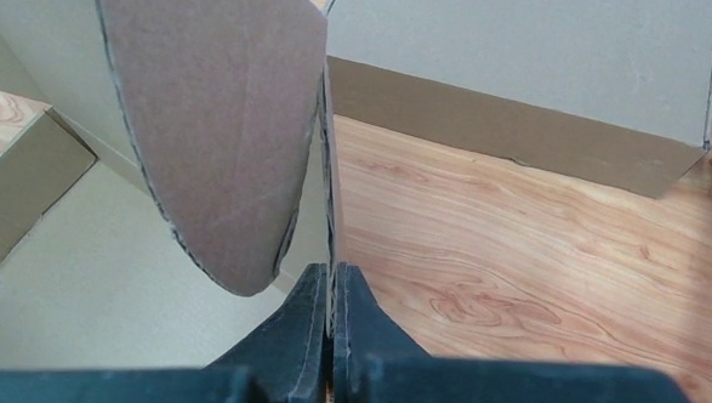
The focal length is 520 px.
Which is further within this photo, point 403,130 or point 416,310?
point 403,130

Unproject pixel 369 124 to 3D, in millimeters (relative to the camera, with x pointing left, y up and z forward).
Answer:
(-10, 59, 405)

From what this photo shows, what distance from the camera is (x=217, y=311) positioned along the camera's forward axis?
334 millimetres

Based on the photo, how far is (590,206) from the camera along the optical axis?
0.37 m

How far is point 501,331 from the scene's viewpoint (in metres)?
0.34

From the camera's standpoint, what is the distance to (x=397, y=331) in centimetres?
9.6

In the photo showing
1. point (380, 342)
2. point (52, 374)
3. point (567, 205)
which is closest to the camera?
point (52, 374)

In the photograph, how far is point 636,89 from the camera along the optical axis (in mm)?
336

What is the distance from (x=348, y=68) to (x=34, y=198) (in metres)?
0.24

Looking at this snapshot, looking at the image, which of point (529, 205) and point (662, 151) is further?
point (529, 205)

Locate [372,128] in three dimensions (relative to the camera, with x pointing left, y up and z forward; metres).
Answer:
(-0.012, 0.056, 0.404)

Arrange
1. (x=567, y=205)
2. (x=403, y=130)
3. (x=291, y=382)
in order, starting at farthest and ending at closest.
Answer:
1. (x=403, y=130)
2. (x=567, y=205)
3. (x=291, y=382)

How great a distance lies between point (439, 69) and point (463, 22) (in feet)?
0.14

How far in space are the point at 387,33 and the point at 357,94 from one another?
0.05m

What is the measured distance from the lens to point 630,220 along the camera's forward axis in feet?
1.20

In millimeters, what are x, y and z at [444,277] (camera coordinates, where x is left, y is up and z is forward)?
(-59, -51, 352)

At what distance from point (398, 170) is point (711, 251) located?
215 millimetres

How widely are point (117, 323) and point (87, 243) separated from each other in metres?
0.07

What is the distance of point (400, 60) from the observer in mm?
353

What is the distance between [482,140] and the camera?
37.8cm

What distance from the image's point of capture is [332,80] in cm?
37.8

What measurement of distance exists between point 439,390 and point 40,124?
14.93 inches

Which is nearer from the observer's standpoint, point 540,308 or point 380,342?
point 380,342
